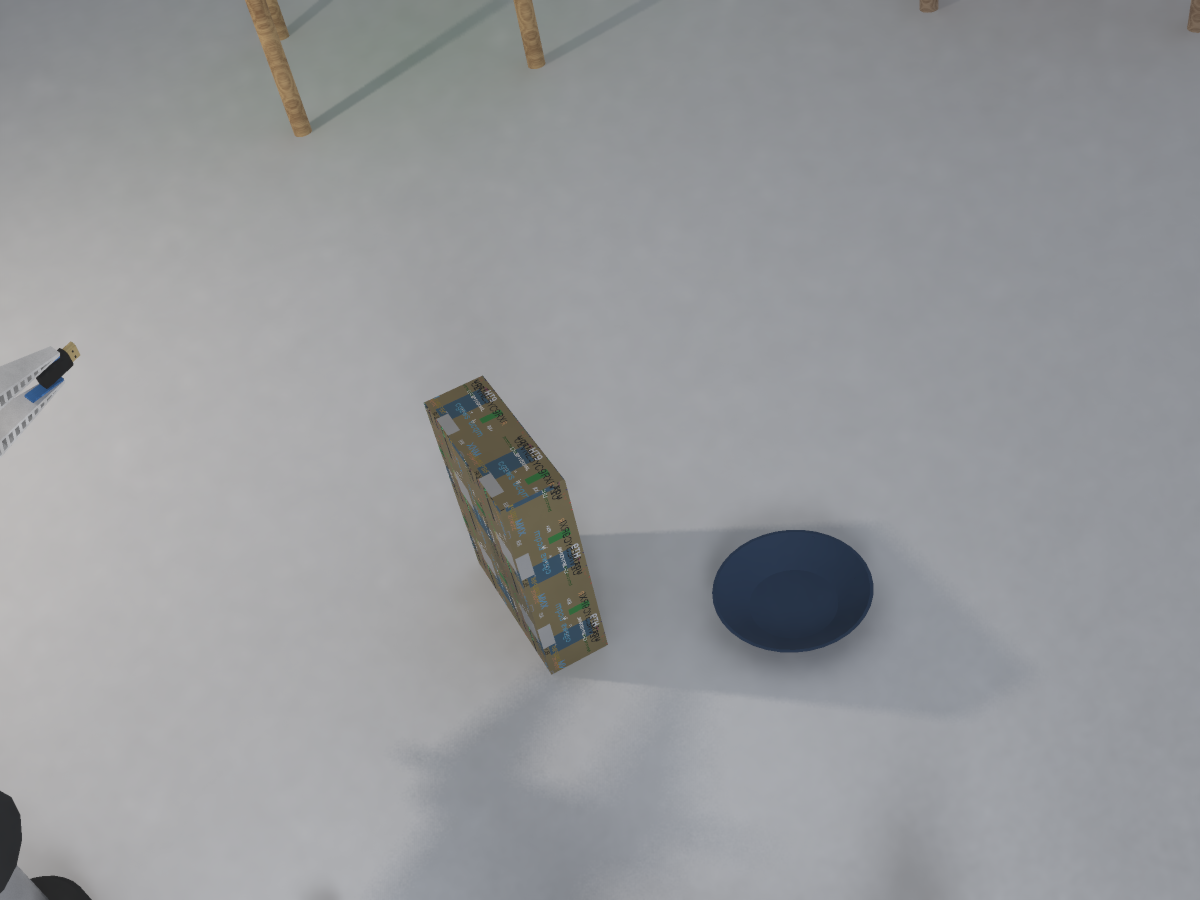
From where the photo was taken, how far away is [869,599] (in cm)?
113.2

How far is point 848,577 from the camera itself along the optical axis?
3.833ft

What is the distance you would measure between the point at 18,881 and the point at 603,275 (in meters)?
0.935

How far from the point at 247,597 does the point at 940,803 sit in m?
0.693

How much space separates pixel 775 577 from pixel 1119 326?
0.493 metres

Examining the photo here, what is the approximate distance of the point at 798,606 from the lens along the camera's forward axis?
116.5cm

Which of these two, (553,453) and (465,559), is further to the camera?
(553,453)

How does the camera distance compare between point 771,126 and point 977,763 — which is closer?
point 977,763

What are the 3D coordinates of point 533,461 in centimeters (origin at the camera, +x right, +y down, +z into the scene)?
(-5.4, 0.9, 105.3)

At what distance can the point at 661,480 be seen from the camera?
131.8 centimetres

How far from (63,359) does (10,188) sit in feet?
3.761

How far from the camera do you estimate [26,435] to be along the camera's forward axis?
1.556m

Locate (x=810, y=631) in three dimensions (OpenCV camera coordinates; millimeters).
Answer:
(186, 160, 1143)

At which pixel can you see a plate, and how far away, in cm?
(792, 591), 117.9 cm

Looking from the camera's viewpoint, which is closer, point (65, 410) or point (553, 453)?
point (553, 453)

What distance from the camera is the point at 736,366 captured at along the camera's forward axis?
142.8 centimetres

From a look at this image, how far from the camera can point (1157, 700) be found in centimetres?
104.0

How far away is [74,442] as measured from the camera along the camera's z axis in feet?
5.019
